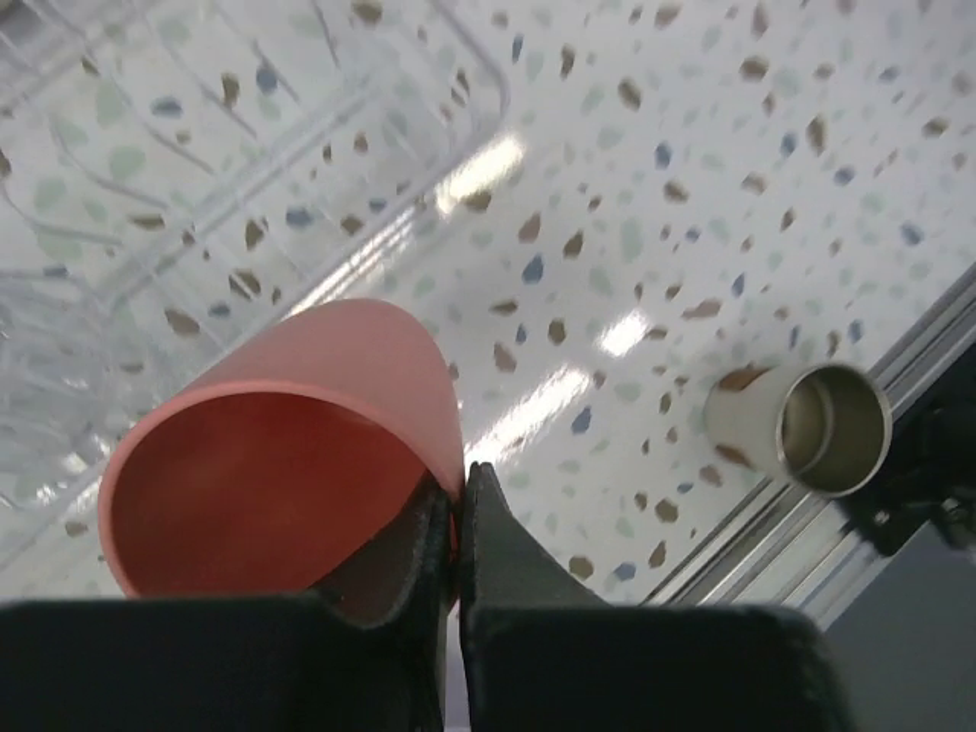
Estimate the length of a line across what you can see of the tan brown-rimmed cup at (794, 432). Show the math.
Real span ≈ 7.4 cm
Opposite edges: (778, 480), (818, 365)
Span in the image = sqrt((818 - 778)^2 + (480 - 365)^2) = 122 px
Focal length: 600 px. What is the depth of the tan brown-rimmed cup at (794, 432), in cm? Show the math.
Distance from the camera = focal length * real span / span in the image = 600 * 7.4 / 122 = 36.4 cm
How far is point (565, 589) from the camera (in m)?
0.075
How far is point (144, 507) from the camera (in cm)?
12.6
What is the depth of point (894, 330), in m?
0.447
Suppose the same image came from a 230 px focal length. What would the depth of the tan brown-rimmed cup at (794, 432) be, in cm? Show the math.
Distance from the camera = focal length * real span / span in the image = 230 * 7.4 / 122 = 14.0 cm
